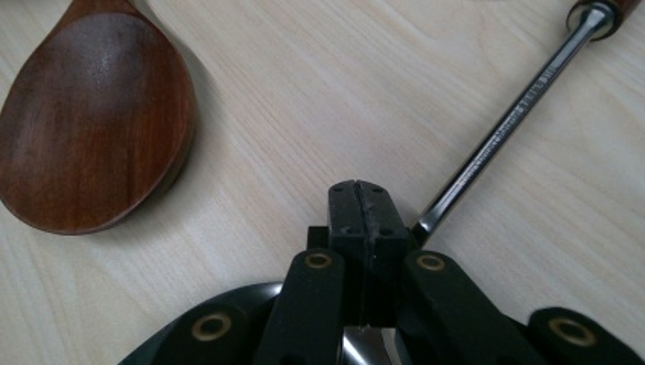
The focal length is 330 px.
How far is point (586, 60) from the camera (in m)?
0.13
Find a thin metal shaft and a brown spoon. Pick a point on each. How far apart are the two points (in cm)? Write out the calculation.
Thin metal shaft: pixel (597, 17), depth ≈ 11.5 cm
Brown spoon: pixel (98, 123), depth ≈ 12.5 cm
Difference across the image ≈ 18.5 cm
Depth difference = 12.5 - 11.5 = 1.0 cm
Total distance = √(difference across the image² + depth difference²) = √(18.5² + 1.0²) = 18.5 cm
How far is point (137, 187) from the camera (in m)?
0.11
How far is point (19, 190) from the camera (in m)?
0.12
